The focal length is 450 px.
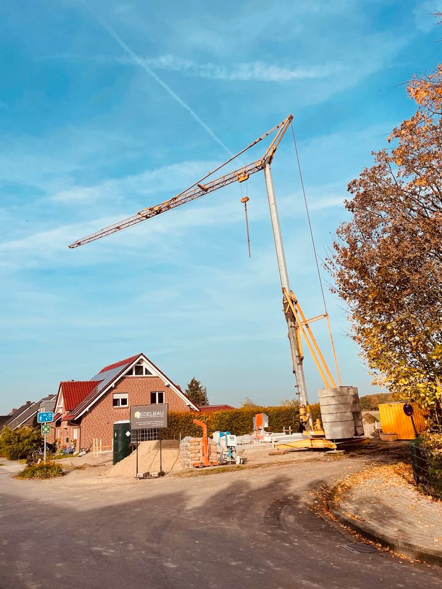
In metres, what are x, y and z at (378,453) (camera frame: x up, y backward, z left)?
(-7.15, -20.30, -7.07)

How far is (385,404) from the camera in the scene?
2608 cm

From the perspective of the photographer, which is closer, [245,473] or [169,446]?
[245,473]

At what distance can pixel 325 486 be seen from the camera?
13.5 metres

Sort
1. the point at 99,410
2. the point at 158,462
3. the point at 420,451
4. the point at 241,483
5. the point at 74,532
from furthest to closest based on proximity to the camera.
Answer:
the point at 99,410 → the point at 158,462 → the point at 241,483 → the point at 420,451 → the point at 74,532

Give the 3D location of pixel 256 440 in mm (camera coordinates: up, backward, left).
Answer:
(-11017, -34031, -2656)

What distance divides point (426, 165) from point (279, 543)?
362 inches

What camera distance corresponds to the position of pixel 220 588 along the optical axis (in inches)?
238

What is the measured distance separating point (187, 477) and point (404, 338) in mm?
11219

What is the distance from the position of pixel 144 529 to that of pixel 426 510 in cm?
580

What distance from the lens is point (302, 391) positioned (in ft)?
70.6

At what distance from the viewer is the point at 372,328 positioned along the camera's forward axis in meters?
12.5

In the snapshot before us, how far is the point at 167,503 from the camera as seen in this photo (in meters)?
12.6

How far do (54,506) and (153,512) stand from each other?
153 inches

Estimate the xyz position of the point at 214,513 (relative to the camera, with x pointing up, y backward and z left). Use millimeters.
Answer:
(-5296, -10945, 156)

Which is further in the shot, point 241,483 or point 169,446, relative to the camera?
point 169,446

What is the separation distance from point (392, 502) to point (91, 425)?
3062 centimetres

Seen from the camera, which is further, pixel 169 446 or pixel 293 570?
pixel 169 446

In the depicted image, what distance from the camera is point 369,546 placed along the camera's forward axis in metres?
7.75

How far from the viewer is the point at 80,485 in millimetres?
18781

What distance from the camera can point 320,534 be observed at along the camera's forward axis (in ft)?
28.4

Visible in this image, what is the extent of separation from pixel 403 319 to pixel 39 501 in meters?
12.5

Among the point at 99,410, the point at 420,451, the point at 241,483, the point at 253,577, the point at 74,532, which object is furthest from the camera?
the point at 99,410
